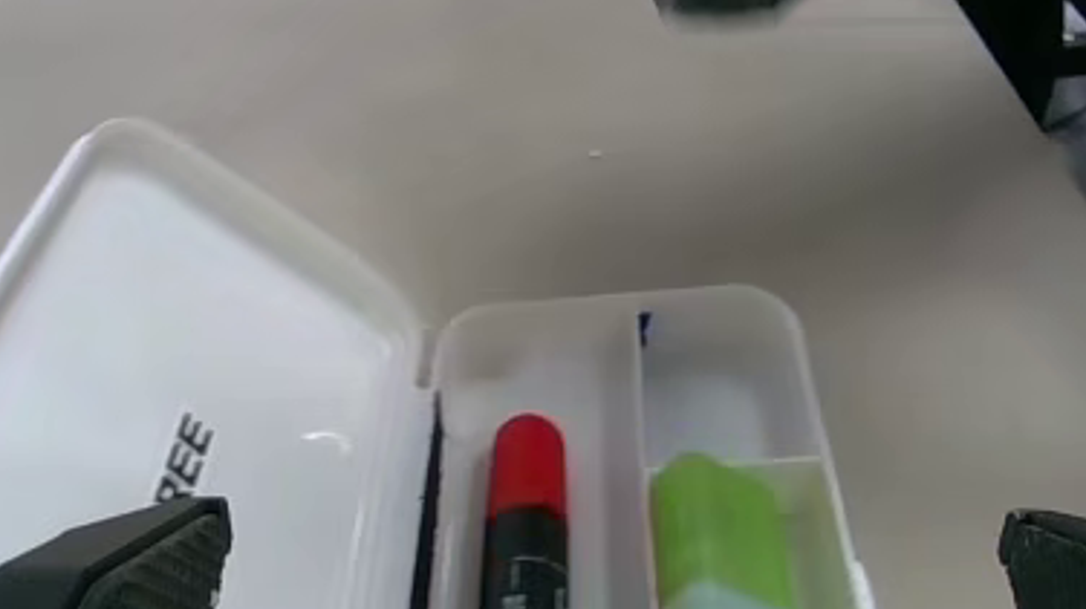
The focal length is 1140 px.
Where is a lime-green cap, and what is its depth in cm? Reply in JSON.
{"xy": [720, 532], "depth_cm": 21.7}
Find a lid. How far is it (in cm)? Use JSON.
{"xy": [168, 339], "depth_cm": 19.9}
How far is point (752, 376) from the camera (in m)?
0.259
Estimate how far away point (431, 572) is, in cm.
23.3
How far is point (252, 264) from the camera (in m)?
0.226
